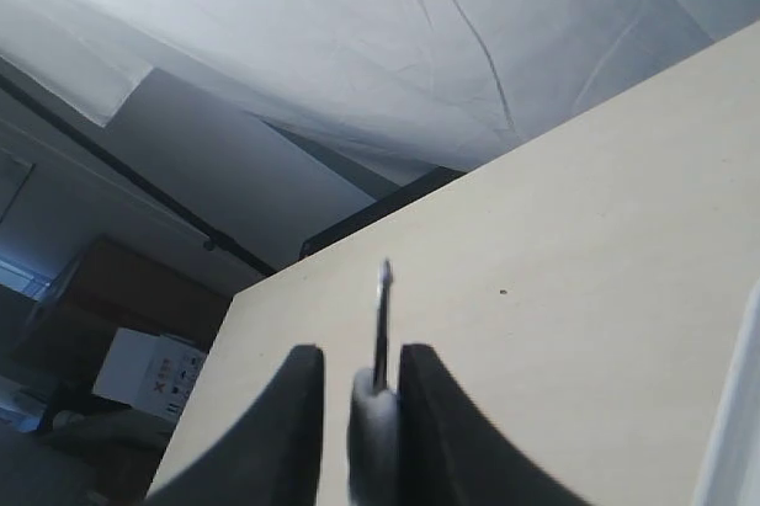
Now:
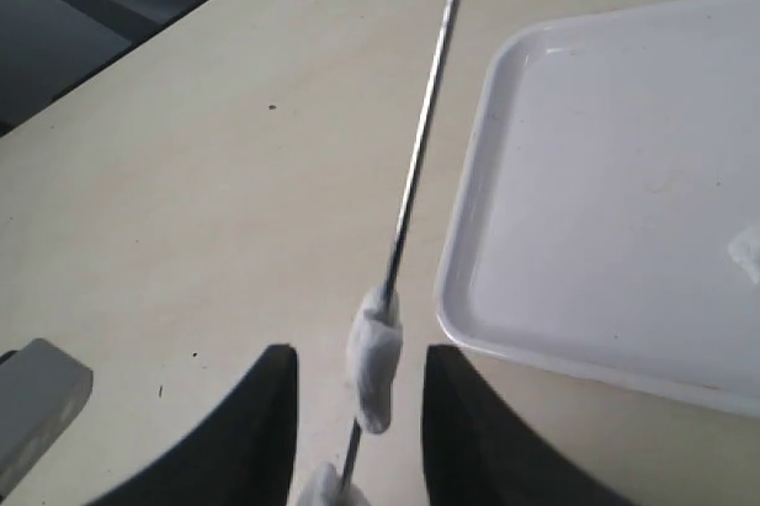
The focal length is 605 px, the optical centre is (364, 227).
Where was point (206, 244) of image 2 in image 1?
hidden
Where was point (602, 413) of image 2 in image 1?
out of view
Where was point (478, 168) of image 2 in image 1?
[740, 405]
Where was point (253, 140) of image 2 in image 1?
[482, 322]
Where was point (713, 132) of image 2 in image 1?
out of view
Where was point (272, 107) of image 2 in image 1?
[503, 292]
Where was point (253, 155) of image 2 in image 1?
[480, 337]
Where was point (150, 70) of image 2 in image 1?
[393, 239]
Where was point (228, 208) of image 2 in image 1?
hidden
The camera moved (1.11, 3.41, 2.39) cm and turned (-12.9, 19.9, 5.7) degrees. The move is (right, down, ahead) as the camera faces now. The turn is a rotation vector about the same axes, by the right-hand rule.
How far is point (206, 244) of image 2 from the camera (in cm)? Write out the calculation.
Match in image 1: hidden, so can't triangulate
Depth by eye ≈ 51.0 cm
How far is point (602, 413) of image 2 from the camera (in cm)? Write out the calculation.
Match in image 1: out of view, so can't triangulate
Depth by eye ≈ 27.8 cm
